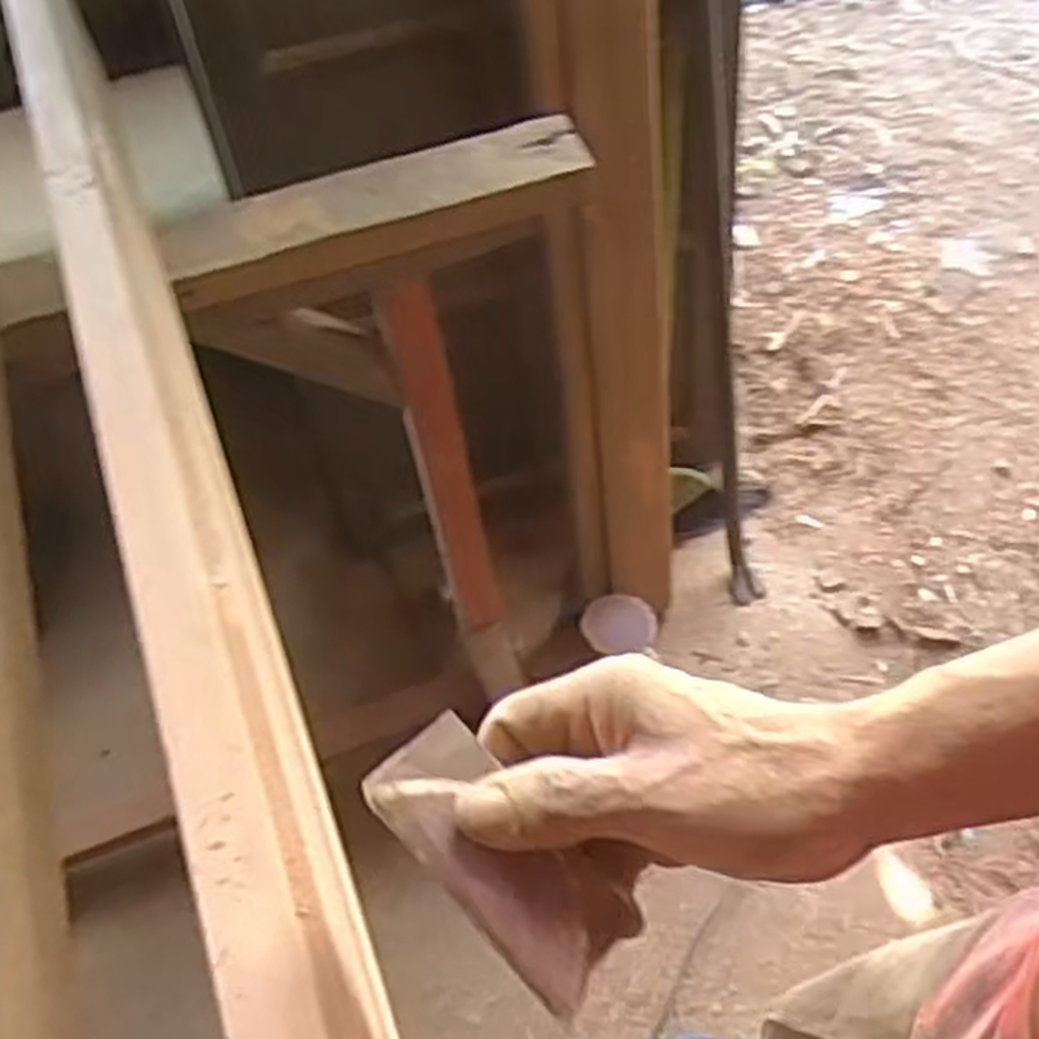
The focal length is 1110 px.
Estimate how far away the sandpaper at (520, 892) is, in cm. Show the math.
Opposite edges: (376, 766), (584, 999)
Physical size ≈ 10.2 cm
Size in pixels = √((584 − 376)² + (999 − 766)²) = 312 px
Distance = focal length × physical size / size in pixels = 1110 × 10.2 / 312 = 36.3 cm
